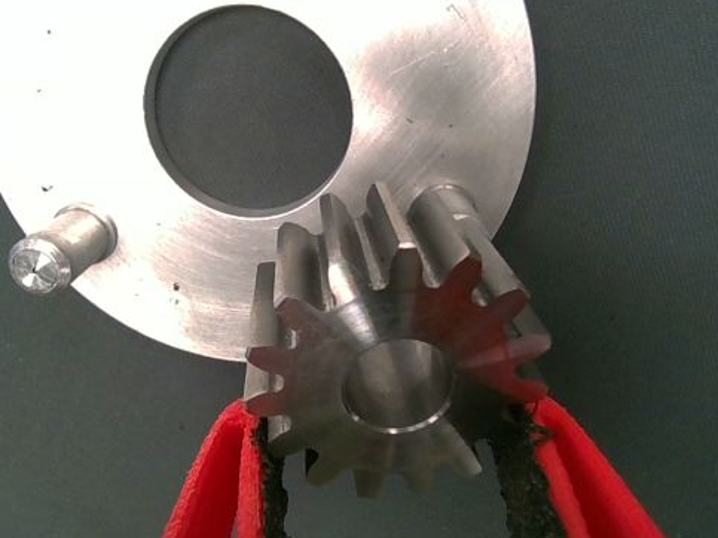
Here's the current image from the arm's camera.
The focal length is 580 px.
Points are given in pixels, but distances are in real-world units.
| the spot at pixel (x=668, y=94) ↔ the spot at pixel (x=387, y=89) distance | 70 millimetres |
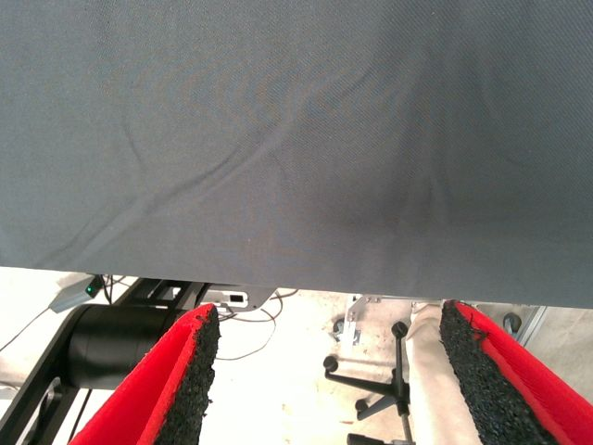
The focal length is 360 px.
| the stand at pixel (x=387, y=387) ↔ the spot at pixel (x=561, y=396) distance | 1864 millimetres |
